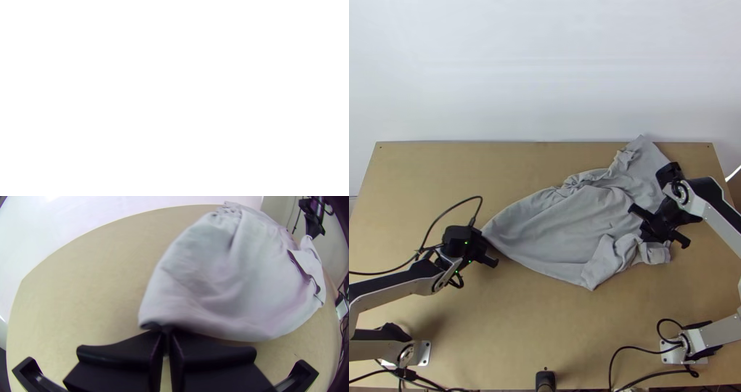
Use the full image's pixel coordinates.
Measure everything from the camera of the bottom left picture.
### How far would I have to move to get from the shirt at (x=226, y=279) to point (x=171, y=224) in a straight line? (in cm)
Approximately 19.8 cm.

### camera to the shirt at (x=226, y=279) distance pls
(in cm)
14.4 cm from the camera.

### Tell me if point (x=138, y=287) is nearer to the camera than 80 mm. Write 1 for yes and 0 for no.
0

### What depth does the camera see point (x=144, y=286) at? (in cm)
Depth: 15.6 cm.

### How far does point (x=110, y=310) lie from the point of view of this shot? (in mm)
Close to 137 mm.

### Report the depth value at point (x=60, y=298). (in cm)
Point (x=60, y=298) sits about 15.2 cm away.

